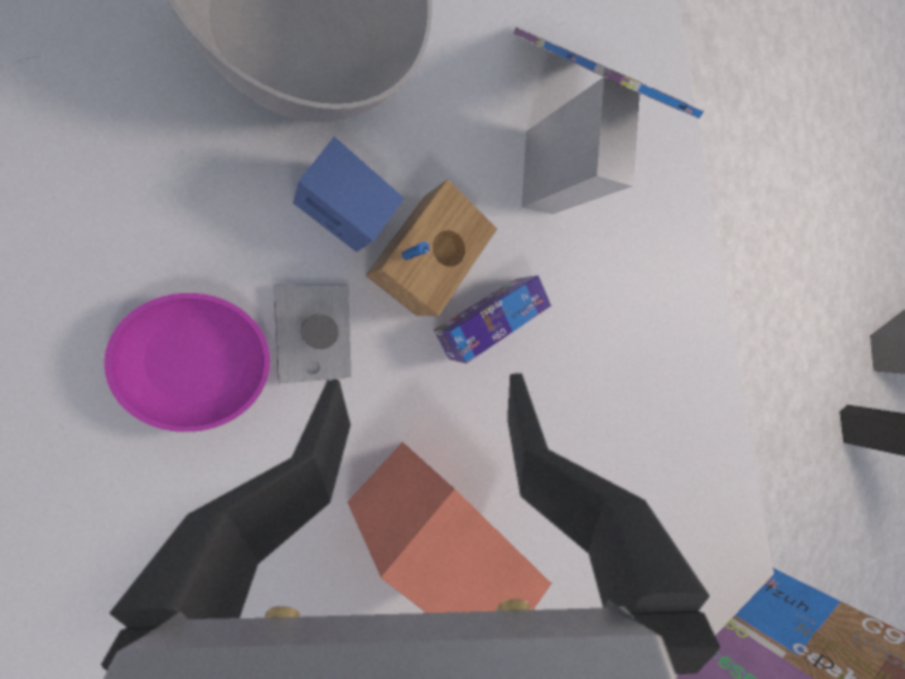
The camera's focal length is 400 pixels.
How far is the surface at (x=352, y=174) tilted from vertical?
90 degrees.
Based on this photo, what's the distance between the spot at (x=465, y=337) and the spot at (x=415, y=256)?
94 mm.
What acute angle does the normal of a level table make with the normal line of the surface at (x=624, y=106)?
0 degrees.
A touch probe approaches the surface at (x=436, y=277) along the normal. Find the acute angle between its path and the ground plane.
90 degrees.
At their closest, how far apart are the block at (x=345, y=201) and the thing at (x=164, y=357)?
93 mm.
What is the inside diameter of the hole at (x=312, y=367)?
11 mm.
